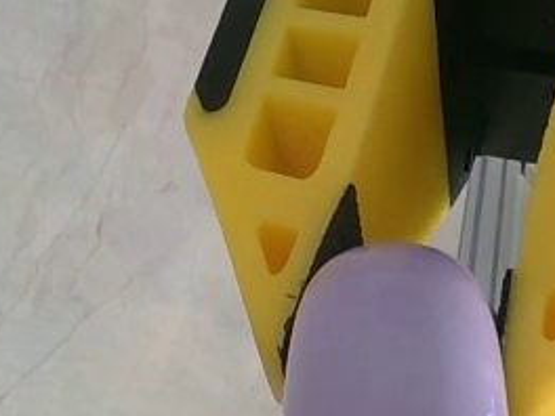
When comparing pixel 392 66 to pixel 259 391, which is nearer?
pixel 392 66

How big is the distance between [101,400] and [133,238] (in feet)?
0.251

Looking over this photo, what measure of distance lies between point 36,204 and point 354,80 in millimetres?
274

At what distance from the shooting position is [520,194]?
2.399 feet

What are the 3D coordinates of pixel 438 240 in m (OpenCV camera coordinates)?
(0.116, 0.023, 0.586)

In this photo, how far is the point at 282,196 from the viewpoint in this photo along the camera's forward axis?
0.100m

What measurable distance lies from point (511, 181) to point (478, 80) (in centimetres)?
60.0

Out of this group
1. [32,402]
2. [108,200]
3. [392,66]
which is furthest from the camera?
[108,200]

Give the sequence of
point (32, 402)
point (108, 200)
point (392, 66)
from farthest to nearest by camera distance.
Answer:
point (108, 200), point (32, 402), point (392, 66)

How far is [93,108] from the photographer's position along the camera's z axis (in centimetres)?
39.8

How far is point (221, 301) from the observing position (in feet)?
1.349

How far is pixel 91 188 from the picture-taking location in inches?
14.94

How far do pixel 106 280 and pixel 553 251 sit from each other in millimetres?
300

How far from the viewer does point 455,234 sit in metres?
0.611

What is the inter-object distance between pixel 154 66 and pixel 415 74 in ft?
1.112

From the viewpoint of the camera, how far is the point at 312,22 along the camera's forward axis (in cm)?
11.0

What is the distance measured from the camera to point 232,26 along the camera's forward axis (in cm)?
11.3

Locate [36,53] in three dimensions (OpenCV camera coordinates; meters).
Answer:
(-0.106, -0.069, 0.385)

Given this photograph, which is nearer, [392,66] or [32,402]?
[392,66]

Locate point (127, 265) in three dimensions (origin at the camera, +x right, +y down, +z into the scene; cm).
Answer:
(-6.5, 2.5, 37.7)

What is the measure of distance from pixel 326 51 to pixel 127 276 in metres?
0.280

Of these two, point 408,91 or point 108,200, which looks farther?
point 108,200

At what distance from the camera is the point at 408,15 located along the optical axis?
0.109 m
